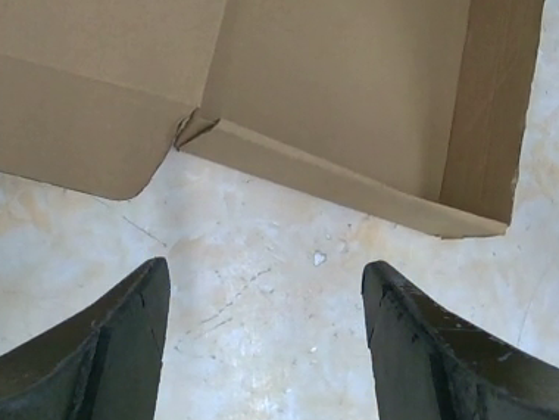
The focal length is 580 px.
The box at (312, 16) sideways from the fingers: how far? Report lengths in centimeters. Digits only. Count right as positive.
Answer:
+2.3
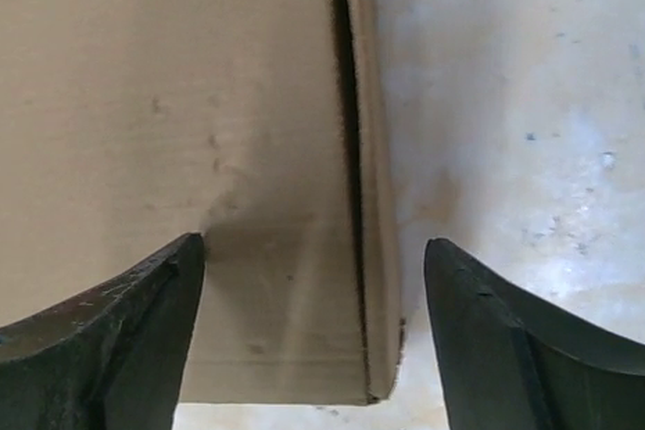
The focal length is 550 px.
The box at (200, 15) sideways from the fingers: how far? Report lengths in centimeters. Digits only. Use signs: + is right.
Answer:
-2.8
